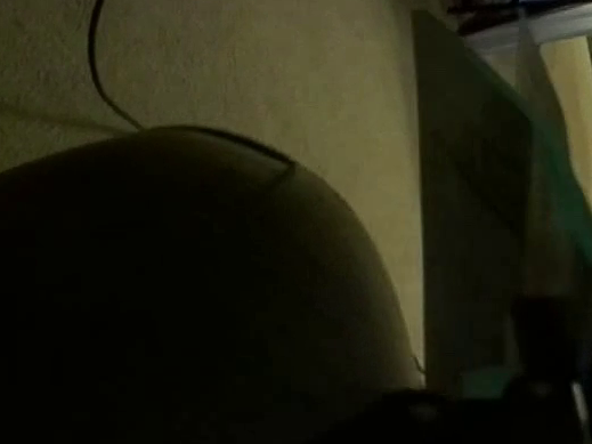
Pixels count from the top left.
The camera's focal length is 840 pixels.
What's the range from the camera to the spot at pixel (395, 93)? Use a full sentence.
The spot at pixel (395, 93) appears at a camera distance of 91.1 inches.
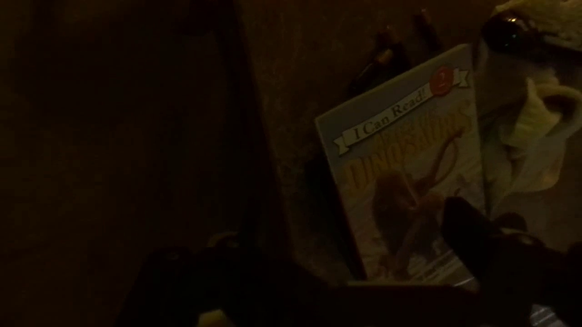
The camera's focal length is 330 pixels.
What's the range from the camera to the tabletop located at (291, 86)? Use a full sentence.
The tabletop located at (291, 86) appears at a camera distance of 11.9 inches.
